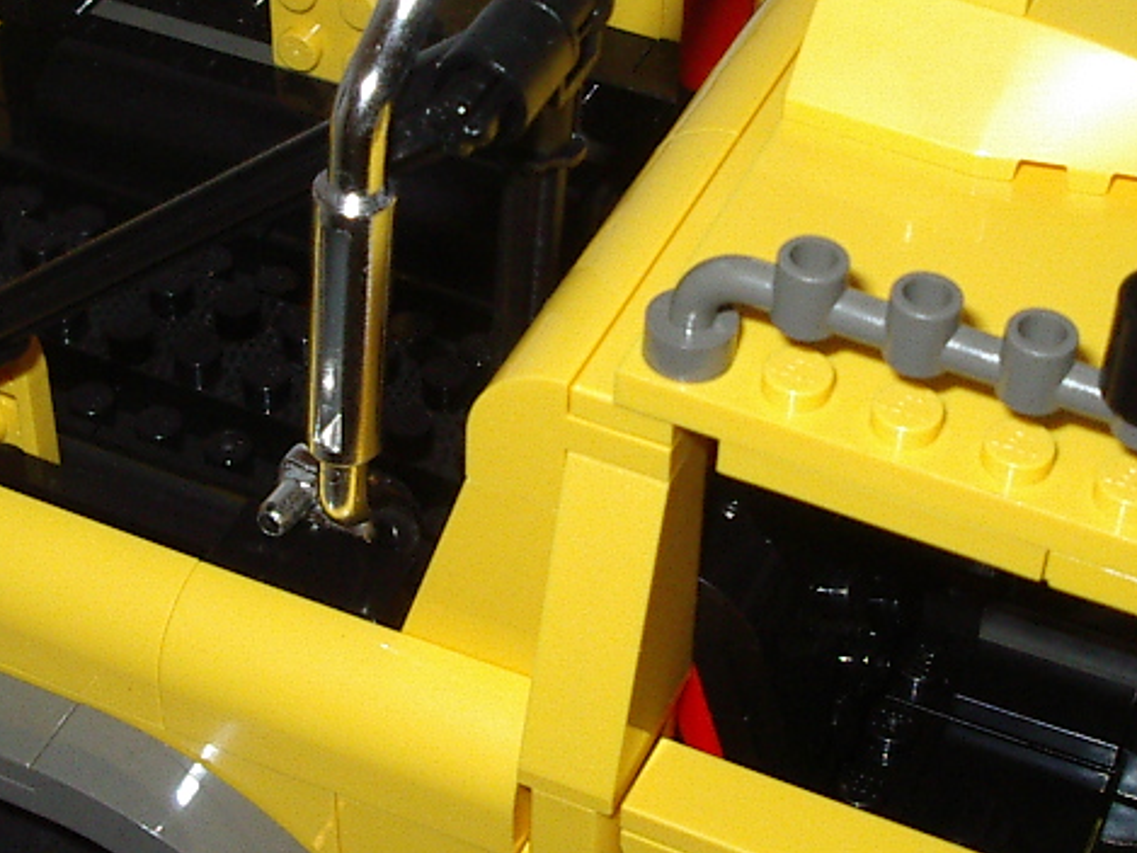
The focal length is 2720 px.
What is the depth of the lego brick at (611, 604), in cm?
20.8
